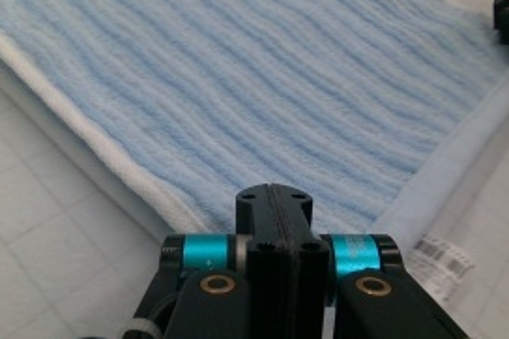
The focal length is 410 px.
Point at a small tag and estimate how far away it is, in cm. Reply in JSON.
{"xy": [440, 263], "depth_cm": 15.3}
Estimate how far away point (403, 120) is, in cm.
19.8
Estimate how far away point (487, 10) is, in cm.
30.3
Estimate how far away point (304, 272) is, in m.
0.078
